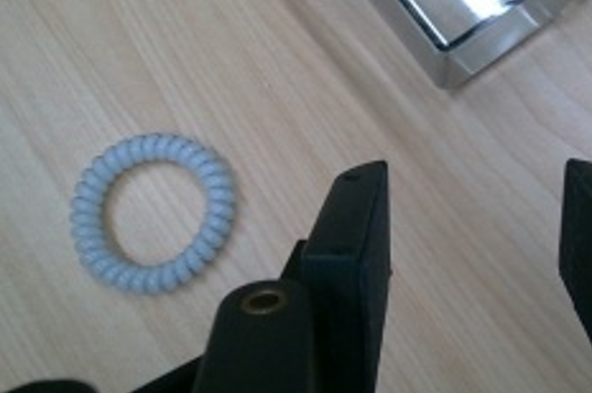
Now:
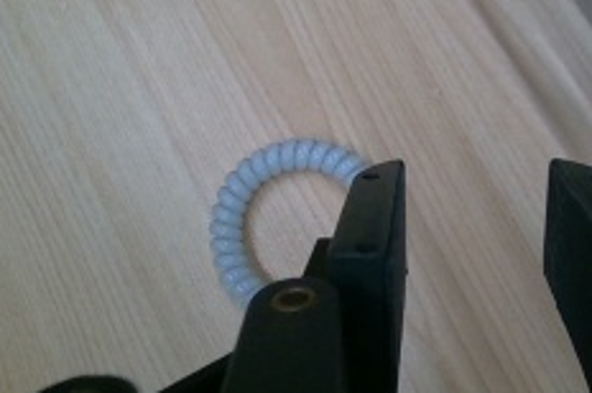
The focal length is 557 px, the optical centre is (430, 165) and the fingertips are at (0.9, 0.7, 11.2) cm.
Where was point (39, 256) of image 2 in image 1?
out of view
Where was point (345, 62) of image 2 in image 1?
[186, 68]
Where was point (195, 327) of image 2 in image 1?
[62, 309]
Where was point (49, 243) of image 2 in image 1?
out of view
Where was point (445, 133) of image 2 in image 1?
[275, 119]
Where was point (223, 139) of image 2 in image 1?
[80, 142]
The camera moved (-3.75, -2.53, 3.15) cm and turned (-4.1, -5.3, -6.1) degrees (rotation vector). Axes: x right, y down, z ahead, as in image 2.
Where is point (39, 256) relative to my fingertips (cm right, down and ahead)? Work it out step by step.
Match in image 1: out of view, so can't triangulate
Depth by eye ~ 16.4 cm
Right of the camera = (x - centre x) * depth / focal length = (39 - 430) * 16.4 / 557 = -11.5 cm
Down from the camera = (y - centre y) * depth / focal length = (256 - 165) * 16.4 / 557 = 2.7 cm
Offset = (right, down, depth) - fingertips = (-11.5, 2.7, 16.4) - (0.9, 0.7, 11.2) = (-12.4, 2.0, 5.2) cm
Between the fingers? no
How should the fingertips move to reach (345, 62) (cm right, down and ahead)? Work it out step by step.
Match in image 1: (186, 68)
Lens distortion: small
With the camera's turn undone = (186, 68) rotated by (4.1, 5.3, 6.1) degrees = (255, 8)
Shift in x = 255 - 345 = -90 px
Pixels from centre = 255 - 430 = -175 px
Depth = (focal length * move right - pixels from centre * move ahead) / shift = (557 * (-3.75) - (-175) * 3.15) / (-90) = (-2088.75 - (-551.25)) / (-90) = -1537.5 / (-90) = 17.1 cm
Right of the camera = (x - centre x) * depth / focal length = (345 - 430) * 17.1 / 557 = -2.6 cm
Down from the camera = (y - centre y) * depth / focal length = (62 - 165) * 17.1 / 557 = -3.2 cm
Offset = (right, down, depth) - fingertips = (-2.6, -3.2, 17.1) - (0.9, 0.7, 11.2) = (-3.5, -3.9, 5.9) cm
Between the fingers? no
